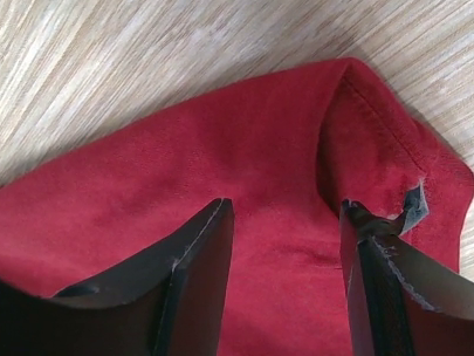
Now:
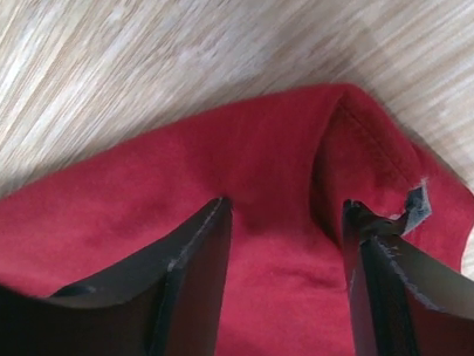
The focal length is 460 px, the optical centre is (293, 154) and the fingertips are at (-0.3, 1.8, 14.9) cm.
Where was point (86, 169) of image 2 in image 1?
[98, 148]
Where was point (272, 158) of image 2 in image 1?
[279, 132]
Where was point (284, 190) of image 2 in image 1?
[290, 164]
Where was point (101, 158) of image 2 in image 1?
[114, 137]
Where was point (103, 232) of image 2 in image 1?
[113, 210]
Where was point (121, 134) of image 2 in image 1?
[134, 113]
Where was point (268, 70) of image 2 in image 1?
[277, 49]
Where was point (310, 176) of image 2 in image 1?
[316, 148]
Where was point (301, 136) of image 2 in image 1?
[308, 111]
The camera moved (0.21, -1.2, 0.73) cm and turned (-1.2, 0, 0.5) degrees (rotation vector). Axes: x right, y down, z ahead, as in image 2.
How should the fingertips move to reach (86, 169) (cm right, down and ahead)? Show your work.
In image 1: (98, 148)
Lens distortion: small
With the camera's turn undone = (98, 148) rotated by (1.2, 0, -0.5) degrees = (98, 140)
Disparity in y = 140 − 169 = -29 px
Pixels from centre = 140 − 154 = -14 px
Depth = (focal length × move down − pixels from centre × move ahead) ÷ disparity = (460 × (-1.2) − (-14) × 0.73) ÷ (-29) = (-552 − (-10.22)) ÷ (-29) = -541.78 ÷ (-29) = 18.7 cm
Right of the camera = (x − centre x) × depth ÷ focal length = (86 − 293) × 18.7 ÷ 460 = -8.4 cm
Down from the camera = (y − centre y) × depth ÷ focal length = (169 − 154) × 18.7 ÷ 460 = 0.6 cm
From the fingertips = (right, down, depth) − fingertips = (-8.4, 0.6, 18.7) − (-0.3, 1.8, 14.9) = (-8.1, -1.2, 3.8) cm
If I closed now, would that point be between the fingertips? no
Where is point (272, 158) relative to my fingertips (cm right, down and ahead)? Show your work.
In image 1: (279, 132)
Lens distortion: small
With the camera's turn undone = (279, 132) rotated by (1.2, 0, -0.5) degrees = (279, 122)
Disparity in y = 122 − 158 = -36 px
Pixels from centre = 122 − 154 = -32 px
Depth = (focal length × move down − pixels from centre × move ahead) ÷ disparity = (460 × (-1.2) − (-32) × 0.73) ÷ (-36) = (-552 − (-23.36)) ÷ (-36) = -528.64 ÷ (-36) = 14.7 cm
Right of the camera = (x − centre x) × depth ÷ focal length = (272 − 293) × 14.7 ÷ 460 = -0.7 cm
Down from the camera = (y − centre y) × depth ÷ focal length = (158 − 154) × 14.7 ÷ 460 = 0.1 cm
From the fingertips = (right, down, depth) − fingertips = (-0.7, 0.1, 14.7) − (-0.3, 1.8, 14.9) = (-0.4, -1.7, -0.2) cm
If I closed now, would that point be between the fingertips? maybe
